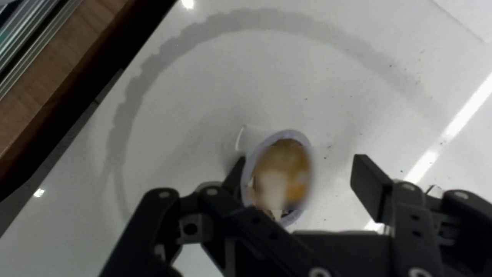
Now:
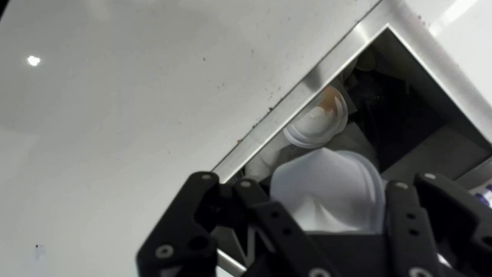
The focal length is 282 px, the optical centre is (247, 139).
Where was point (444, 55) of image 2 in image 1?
out of view
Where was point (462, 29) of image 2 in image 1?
out of view
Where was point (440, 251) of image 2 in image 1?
on the gripper
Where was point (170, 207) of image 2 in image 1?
on the gripper
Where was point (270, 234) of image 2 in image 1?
on the gripper
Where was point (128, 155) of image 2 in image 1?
out of view
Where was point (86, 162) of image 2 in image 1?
out of view
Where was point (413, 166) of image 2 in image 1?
out of view
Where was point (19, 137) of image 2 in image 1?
out of view
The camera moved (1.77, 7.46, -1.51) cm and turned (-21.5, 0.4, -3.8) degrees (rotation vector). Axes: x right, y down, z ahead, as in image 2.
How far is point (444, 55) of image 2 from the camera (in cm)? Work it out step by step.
Match in image 1: out of view, so can't triangulate
Depth ≈ 21.5 cm
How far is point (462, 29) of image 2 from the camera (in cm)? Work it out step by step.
Match in image 1: out of view, so can't triangulate
Depth ≈ 20.8 cm
